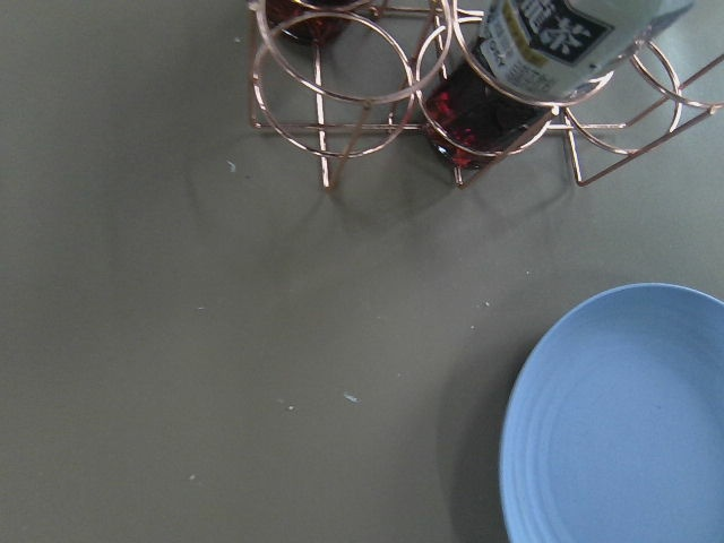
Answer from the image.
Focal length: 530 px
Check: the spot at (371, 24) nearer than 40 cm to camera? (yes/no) Yes.
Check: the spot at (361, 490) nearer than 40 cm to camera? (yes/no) Yes.
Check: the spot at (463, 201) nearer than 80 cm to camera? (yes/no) Yes.
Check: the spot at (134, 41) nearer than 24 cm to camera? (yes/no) No.
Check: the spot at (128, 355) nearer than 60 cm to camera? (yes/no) Yes.
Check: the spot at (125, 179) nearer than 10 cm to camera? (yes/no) No.
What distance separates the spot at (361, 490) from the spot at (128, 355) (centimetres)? 15.1
